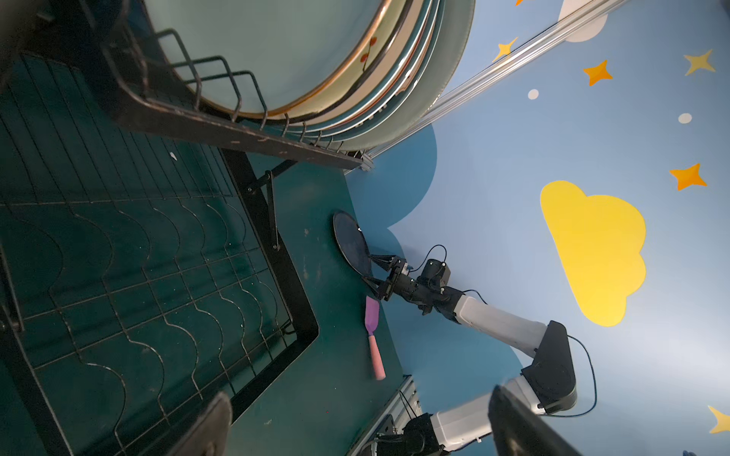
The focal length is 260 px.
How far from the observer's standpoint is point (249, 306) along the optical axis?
39.7 centimetres

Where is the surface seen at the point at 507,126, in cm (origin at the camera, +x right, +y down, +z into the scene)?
(43.6, -34.2, 75.4)

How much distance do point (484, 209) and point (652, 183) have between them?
361 millimetres

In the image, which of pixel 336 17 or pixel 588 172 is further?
pixel 588 172

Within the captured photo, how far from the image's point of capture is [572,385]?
403 mm

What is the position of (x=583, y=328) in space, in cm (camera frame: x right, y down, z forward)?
(57.3, 18.5, 65.3)

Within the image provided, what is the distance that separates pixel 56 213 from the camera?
0.806ft

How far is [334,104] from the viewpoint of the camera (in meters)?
0.179

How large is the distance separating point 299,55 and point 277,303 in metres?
0.362

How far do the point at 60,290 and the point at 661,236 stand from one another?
3.437 feet

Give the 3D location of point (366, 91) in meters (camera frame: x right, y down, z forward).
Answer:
(0.005, -0.109, 0.187)

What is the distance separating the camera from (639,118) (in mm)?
623

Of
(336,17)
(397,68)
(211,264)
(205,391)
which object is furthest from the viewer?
(211,264)

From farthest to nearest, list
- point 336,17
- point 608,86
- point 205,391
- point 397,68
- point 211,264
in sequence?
point 608,86 → point 211,264 → point 205,391 → point 397,68 → point 336,17

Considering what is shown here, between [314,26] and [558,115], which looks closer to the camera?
[314,26]

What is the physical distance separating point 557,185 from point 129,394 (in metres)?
0.930

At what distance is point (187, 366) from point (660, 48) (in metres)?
1.129

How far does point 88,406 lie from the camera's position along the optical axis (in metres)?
0.225

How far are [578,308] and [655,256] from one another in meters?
0.193

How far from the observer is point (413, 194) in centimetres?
87.2

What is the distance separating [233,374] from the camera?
1.127 ft

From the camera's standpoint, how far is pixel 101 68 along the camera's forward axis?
0.318ft
